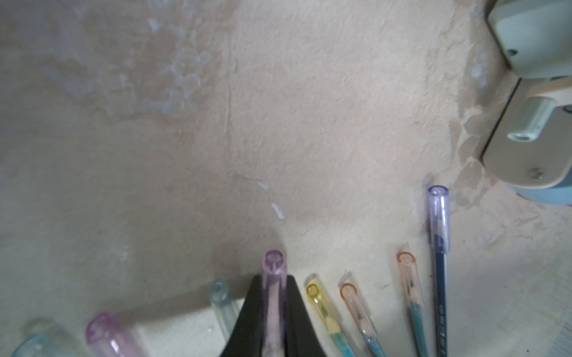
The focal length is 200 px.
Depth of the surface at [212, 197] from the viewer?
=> 78 mm
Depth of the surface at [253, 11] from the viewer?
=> 68 mm
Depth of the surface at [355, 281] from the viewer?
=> 121 mm
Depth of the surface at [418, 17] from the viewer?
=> 92 mm
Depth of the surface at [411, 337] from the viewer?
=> 163 mm
